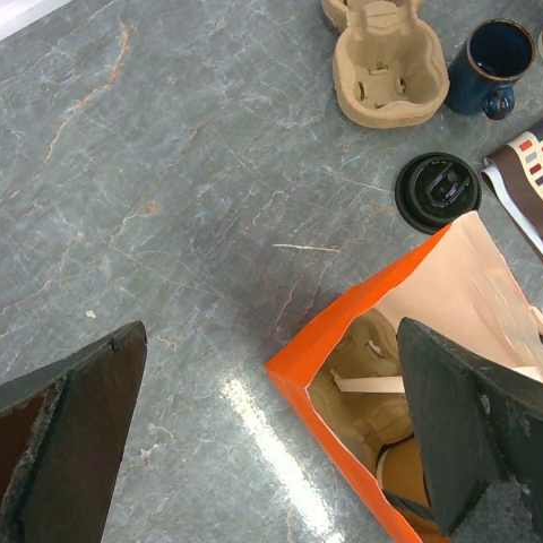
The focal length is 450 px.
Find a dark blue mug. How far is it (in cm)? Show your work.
Location: (497, 55)
Opposite edges: (456, 55), (516, 80)
Apparent span = √((516 - 456)² + (80 - 55)²) = 65 px
Actual span ≈ 6.0 cm
Depth = focal length × actual span / apparent span = 450 × 6.0 / 65 = 41.5 cm
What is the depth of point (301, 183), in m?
0.474
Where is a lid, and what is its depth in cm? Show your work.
Location: (436, 187)
Opposite edges: (398, 210), (470, 169)
Apparent span = √((470 - 398)² + (210 - 169)²) = 83 px
Actual span ≈ 8.6 cm
Depth = focal length × actual span / apparent span = 450 × 8.6 / 83 = 46.6 cm
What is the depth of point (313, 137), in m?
0.481
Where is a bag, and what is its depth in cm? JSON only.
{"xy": [338, 376], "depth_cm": 43.9}
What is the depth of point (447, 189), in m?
0.456
